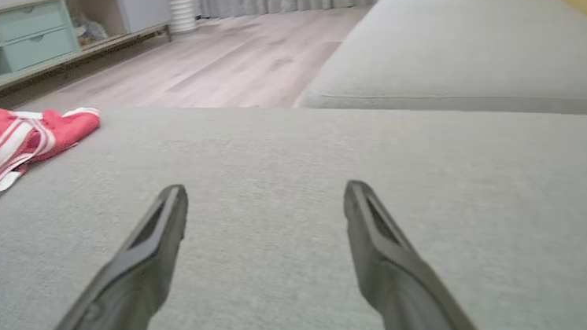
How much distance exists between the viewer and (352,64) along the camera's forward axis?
727 millimetres

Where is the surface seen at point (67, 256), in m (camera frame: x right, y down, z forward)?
(-0.169, 0.069, 0.276)

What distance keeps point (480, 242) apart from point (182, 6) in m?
3.54

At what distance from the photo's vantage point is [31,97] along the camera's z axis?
212.6 centimetres

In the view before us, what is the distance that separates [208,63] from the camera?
2353mm

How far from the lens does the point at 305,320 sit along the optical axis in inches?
8.30

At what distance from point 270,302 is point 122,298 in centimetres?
16.2

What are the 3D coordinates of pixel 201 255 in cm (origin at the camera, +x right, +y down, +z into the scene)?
(-6.3, 6.2, 26.0)

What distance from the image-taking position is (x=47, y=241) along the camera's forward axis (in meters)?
0.29

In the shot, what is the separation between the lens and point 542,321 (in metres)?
0.20

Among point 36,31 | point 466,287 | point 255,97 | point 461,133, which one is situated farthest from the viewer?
point 36,31

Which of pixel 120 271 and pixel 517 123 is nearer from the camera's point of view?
pixel 120 271

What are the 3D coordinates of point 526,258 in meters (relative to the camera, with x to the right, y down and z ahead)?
(0.132, 0.053, 0.231)

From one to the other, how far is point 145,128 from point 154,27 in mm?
2776

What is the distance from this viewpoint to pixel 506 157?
0.33 m

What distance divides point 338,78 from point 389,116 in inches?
10.62

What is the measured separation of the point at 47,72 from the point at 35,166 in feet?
8.40

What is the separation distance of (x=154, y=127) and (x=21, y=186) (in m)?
0.16

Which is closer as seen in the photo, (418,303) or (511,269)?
(418,303)

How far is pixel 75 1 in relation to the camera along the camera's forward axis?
2565 mm

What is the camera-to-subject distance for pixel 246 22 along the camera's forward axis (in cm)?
354.8

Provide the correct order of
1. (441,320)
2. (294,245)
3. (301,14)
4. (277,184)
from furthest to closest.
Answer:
1. (301,14)
2. (277,184)
3. (294,245)
4. (441,320)
